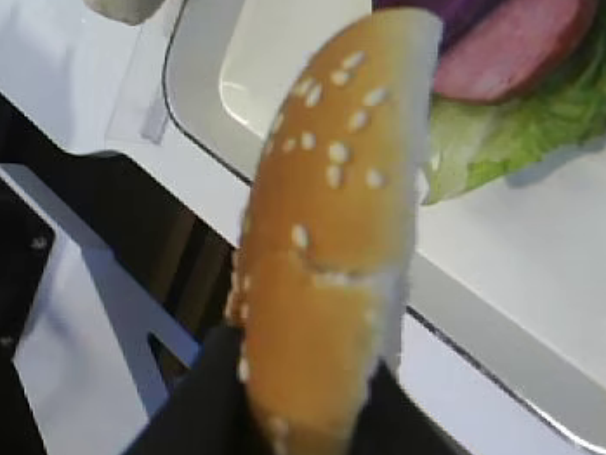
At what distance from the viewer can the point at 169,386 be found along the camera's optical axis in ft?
1.837

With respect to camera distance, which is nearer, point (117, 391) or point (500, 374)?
point (500, 374)

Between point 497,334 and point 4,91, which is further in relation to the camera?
point 4,91

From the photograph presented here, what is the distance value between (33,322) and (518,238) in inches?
14.15

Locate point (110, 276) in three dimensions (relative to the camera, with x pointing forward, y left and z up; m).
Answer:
(0.524, 0.119, -0.030)

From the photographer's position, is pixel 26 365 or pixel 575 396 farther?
pixel 26 365

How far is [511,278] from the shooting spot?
0.287 m

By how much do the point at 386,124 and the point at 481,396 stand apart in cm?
22.0

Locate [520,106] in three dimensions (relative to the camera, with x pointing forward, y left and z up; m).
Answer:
(0.253, -0.065, 0.036)

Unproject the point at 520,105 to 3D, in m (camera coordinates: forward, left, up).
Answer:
(0.253, -0.065, 0.037)

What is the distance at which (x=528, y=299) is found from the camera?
0.927 ft

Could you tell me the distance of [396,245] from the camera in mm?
91

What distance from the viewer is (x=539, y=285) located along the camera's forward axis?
280mm

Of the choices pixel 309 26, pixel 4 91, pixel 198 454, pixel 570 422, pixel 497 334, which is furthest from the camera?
pixel 4 91

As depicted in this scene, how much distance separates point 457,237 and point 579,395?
0.066 m

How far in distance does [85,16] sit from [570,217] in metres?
0.301

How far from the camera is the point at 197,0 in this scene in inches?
14.19

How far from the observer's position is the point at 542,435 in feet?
0.921

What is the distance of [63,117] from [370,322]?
1.378 ft

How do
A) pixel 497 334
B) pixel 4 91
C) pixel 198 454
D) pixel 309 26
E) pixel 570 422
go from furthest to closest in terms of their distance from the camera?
1. pixel 4 91
2. pixel 309 26
3. pixel 497 334
4. pixel 570 422
5. pixel 198 454

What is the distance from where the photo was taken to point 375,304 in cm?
8.9

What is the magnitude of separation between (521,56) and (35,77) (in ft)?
1.134

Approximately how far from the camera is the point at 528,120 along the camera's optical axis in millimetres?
253
